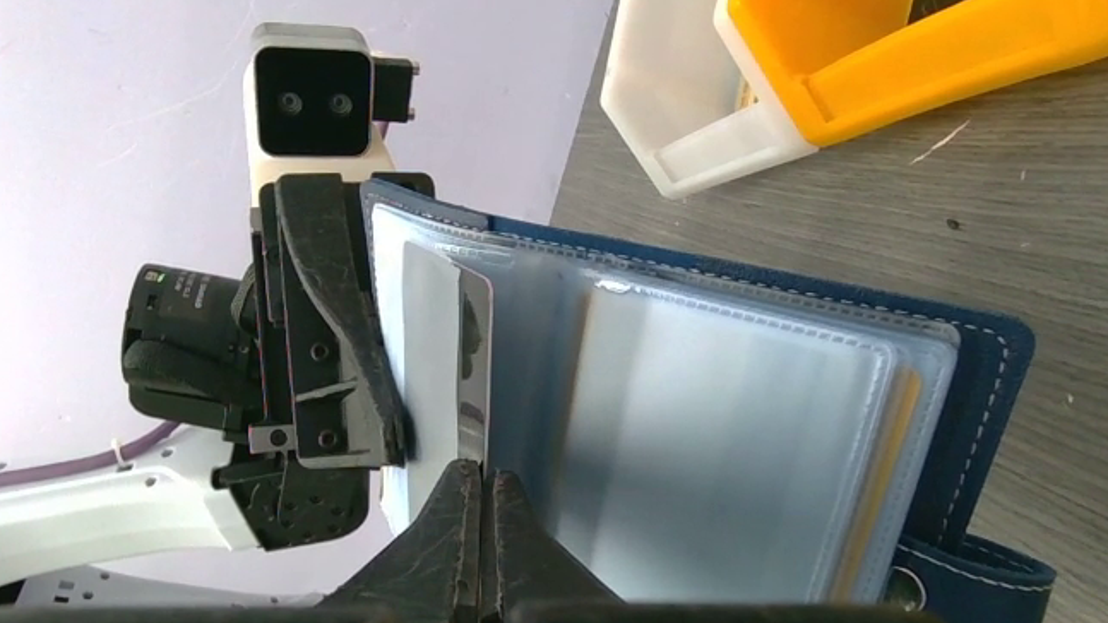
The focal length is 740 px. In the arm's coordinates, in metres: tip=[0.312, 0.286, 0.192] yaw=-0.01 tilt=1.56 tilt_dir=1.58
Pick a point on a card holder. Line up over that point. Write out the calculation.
Card holder: pixel (966, 579)
Spot straight below the gripper: (587, 499)
Gap right in the image ≈ 0.041 m
Gap up in the image ≈ -0.028 m
Image right, in the arm's axes = (cos(yaw), sin(yaw)) = (cos(-0.01), sin(-0.01)) = (1.000, -0.010)
Image up, in the arm's axes = (-sin(yaw), cos(yaw)) = (0.010, 1.000)
Move = gap right × image right + gap up × image up = 0.041 × (1.000, -0.010) + (-0.028) × (0.010, 1.000) = (0.041, -0.028) m
New position = tip + move = (0.312, 0.286) + (0.041, -0.028) = (0.353, 0.258) m
Distance to move = √(0.041² + (-0.028)²) = 0.050 m
Lined up before moving (within 0.02 m)? 0.050 ≥ 0.02, so no
